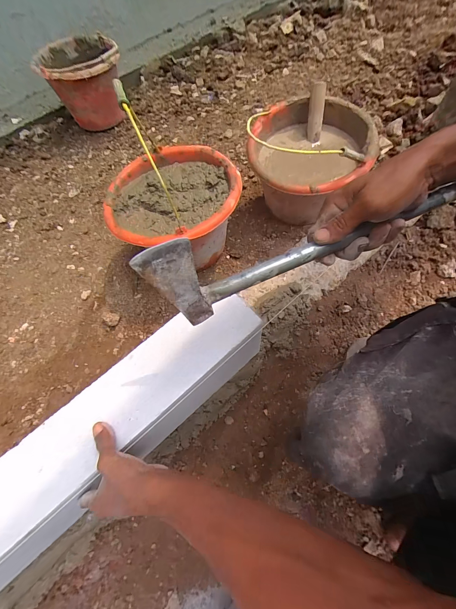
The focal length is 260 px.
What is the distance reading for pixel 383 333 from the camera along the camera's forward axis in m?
0.34

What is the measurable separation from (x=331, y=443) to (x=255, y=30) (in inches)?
62.17

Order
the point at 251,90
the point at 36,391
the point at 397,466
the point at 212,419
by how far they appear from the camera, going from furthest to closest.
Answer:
the point at 251,90
the point at 36,391
the point at 212,419
the point at 397,466

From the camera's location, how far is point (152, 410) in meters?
0.35

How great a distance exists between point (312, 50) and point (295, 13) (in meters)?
0.33

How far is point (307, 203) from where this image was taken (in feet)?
2.01

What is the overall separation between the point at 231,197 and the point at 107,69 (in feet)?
2.16

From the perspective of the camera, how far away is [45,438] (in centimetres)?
34.4

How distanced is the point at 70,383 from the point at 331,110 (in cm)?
85.2

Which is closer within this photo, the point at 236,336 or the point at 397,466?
the point at 397,466

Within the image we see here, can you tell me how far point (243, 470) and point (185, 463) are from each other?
0.11 metres

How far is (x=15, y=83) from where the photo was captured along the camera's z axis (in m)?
0.97

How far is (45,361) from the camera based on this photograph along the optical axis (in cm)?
61.3

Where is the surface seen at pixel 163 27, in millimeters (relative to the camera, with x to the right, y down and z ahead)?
(-283, -1219, 1166)

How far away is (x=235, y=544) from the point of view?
204mm

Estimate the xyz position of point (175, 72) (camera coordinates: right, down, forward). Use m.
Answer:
(-0.207, -0.923, 1.050)

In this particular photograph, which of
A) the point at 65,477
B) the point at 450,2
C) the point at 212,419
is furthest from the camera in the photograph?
the point at 450,2

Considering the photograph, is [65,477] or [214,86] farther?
[214,86]

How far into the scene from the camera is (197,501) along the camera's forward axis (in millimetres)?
254

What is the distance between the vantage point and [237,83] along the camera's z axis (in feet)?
3.29

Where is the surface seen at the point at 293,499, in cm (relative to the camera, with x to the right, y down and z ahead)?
(11.7, 34.8, 47.3)

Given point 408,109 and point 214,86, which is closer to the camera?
point 408,109

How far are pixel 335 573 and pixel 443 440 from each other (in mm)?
136
